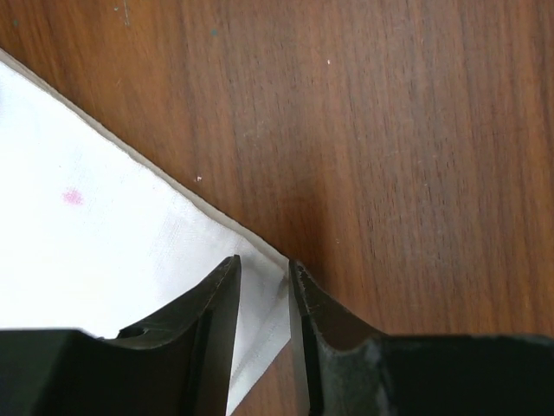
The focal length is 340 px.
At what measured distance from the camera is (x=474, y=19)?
0.134 meters

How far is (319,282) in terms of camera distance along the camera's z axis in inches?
6.40

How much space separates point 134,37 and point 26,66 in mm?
60

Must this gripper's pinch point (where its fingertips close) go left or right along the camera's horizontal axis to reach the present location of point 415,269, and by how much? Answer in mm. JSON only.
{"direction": "right", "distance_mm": 69}

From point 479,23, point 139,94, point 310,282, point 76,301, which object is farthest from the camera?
point 76,301

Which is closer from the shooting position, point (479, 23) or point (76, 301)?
point (479, 23)

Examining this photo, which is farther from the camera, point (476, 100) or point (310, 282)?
point (476, 100)

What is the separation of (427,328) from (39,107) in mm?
215

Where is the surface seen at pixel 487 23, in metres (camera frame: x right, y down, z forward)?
(0.082, -0.075, 0.134)

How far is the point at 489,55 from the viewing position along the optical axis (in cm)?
13.6

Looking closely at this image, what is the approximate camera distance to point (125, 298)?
0.577ft

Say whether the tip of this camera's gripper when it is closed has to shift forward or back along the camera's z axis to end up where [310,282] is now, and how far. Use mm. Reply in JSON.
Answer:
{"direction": "back", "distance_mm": 35}

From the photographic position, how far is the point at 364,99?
146 mm

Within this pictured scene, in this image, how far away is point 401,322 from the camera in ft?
0.524

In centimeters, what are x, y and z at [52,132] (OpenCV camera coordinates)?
(-11.3, -3.9, 16.3)

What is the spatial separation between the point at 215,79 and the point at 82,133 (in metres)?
0.070

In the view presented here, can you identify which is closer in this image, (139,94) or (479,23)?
(479,23)

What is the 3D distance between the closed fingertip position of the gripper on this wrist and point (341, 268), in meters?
0.038

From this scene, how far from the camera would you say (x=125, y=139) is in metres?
0.166

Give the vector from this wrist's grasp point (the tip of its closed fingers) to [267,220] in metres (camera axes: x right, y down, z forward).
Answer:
(0.001, -0.020, 0.013)

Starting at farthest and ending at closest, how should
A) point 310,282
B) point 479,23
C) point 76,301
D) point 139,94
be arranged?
1. point 76,301
2. point 139,94
3. point 479,23
4. point 310,282

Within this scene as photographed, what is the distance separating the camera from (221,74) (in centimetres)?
15.3

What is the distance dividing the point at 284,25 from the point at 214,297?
4.64 inches

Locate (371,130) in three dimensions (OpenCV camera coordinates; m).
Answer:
(0.039, -0.035, 0.147)

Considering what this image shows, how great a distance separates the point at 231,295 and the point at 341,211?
70mm

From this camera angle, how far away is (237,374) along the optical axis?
17.4 centimetres

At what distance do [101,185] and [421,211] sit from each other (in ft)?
0.500
